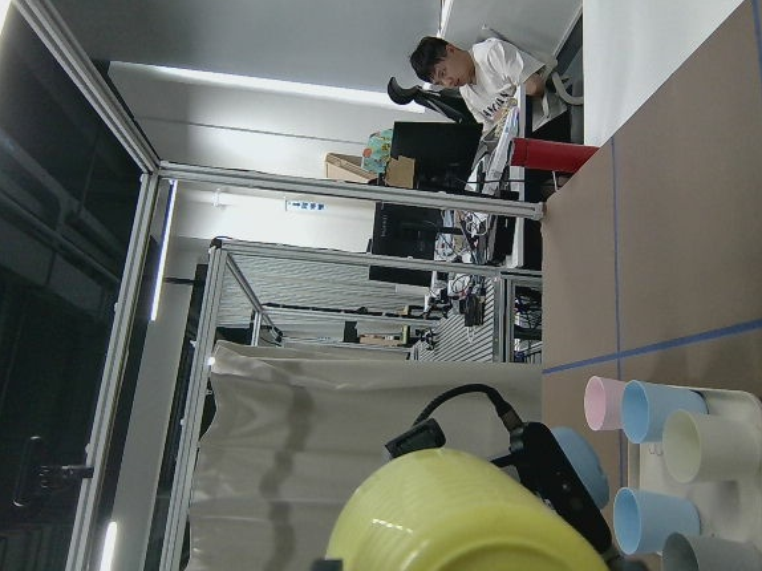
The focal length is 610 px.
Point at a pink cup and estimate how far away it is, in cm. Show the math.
Location: (602, 401)
Opposite edges: (601, 429), (606, 378)
Size in pixels = √((606 - 601)² + (429 - 378)²) = 51 px
Actual size ≈ 7.0 cm
Depth = focal length · actual size / size in pixels = 610 · 7.0 / 51 = 83.7 cm
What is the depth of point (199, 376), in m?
1.880
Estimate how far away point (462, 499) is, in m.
0.229
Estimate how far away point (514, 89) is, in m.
2.528
